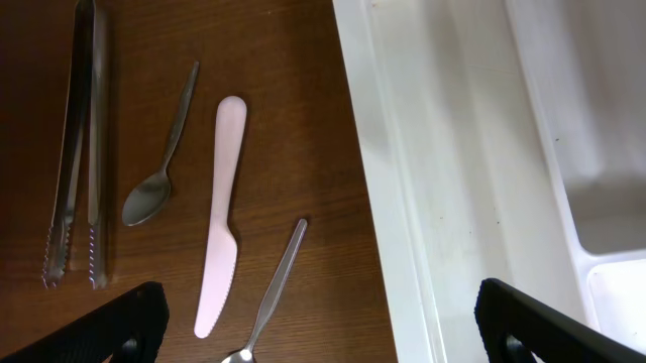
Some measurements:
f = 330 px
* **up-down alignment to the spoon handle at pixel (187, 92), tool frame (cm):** up 2.3
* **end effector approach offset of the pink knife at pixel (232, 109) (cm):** 17.3
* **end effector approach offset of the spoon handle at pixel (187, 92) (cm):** 19.2
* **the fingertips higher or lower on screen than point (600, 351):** higher
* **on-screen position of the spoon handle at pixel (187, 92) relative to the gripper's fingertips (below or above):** above
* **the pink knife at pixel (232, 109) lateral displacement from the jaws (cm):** left 6.8
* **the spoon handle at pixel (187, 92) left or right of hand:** left
